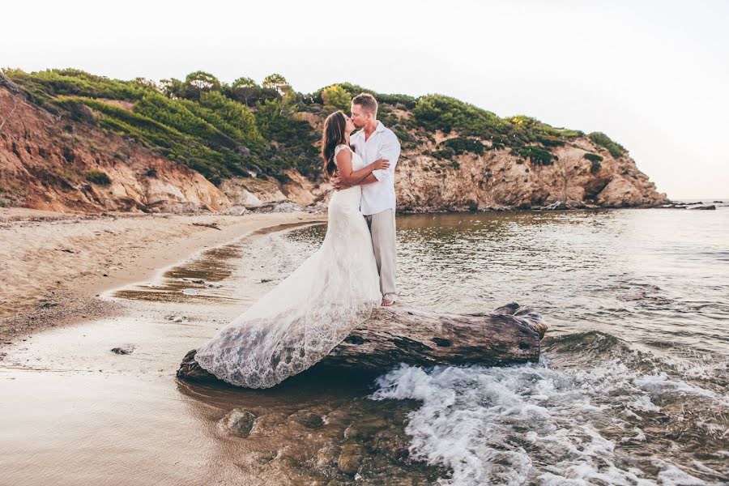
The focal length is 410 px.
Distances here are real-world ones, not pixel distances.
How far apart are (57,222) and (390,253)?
51.7 ft

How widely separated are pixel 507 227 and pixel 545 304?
802 inches

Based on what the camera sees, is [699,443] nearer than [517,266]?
Yes

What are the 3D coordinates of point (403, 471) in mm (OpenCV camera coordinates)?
(275, 1598, 2857)

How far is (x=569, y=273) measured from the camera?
11.4 meters

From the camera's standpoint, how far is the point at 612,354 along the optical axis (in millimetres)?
5312

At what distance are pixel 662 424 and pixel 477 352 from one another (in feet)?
5.69

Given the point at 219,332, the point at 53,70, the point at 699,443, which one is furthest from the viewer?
the point at 53,70

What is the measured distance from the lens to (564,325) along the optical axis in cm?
675

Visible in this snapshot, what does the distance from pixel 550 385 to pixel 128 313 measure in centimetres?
592

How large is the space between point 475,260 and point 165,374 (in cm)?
1140

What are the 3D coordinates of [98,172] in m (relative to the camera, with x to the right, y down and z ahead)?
(-17.06, -4.49, 26.14)

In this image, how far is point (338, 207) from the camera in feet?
14.3

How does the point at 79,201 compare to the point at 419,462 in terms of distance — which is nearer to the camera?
the point at 419,462

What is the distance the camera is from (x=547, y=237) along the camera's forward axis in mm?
20719

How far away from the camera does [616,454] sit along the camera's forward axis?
10.1 feet

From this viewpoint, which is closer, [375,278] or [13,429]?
[13,429]

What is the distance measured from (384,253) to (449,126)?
5717 centimetres

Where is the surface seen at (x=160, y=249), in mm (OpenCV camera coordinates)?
(-6865, 232, 13742)

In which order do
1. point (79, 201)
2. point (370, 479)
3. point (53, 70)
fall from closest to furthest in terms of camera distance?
point (370, 479) < point (79, 201) < point (53, 70)

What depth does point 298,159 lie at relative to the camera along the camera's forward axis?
164 ft

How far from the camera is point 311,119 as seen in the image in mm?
57906

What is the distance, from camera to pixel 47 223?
14336 millimetres
